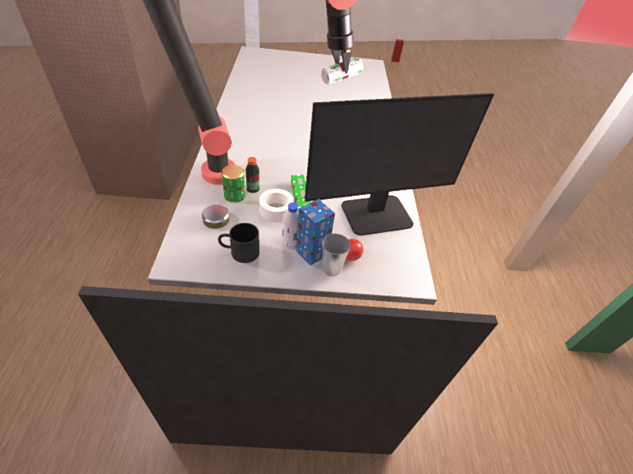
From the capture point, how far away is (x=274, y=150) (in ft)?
5.12

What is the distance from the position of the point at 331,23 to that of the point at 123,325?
1.00 metres

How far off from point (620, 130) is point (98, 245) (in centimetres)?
248.4

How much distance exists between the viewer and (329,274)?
3.748 ft

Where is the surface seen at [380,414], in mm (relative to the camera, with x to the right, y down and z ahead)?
(197, 544, 1193)

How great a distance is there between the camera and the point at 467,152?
1.24 m

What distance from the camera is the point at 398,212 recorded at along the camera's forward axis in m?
1.36

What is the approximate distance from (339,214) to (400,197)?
257 mm

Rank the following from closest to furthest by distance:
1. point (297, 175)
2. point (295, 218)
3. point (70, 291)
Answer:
point (295, 218)
point (297, 175)
point (70, 291)

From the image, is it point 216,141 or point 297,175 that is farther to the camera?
point 297,175

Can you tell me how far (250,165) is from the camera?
51.11 inches

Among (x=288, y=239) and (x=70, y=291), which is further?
(x=70, y=291)

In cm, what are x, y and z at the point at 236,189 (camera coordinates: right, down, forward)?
(-26.5, -15.8, 128.4)

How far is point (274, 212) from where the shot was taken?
1253mm

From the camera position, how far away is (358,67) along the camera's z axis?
1279 mm

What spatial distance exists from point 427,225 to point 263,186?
1.34 meters

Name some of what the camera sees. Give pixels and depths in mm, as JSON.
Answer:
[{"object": "bottle", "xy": [252, 175], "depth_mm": 1317}, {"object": "can", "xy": [215, 216], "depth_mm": 1227}, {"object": "mug", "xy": [243, 236], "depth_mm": 1187}]

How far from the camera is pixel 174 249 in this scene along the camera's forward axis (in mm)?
1167
